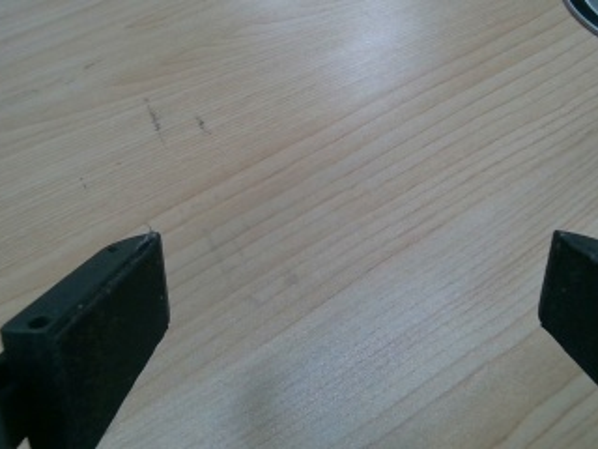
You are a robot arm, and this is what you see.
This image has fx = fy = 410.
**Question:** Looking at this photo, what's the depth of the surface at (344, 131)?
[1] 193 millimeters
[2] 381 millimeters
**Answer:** [1] 193 millimeters

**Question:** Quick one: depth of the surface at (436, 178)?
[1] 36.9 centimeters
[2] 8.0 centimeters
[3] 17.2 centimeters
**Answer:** [3] 17.2 centimeters

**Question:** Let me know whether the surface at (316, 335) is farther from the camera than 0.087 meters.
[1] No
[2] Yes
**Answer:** [2] Yes

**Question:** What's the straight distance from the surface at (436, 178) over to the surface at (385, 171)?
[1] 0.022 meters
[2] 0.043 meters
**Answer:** [1] 0.022 meters

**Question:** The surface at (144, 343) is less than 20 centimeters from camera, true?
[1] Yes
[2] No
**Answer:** [1] Yes

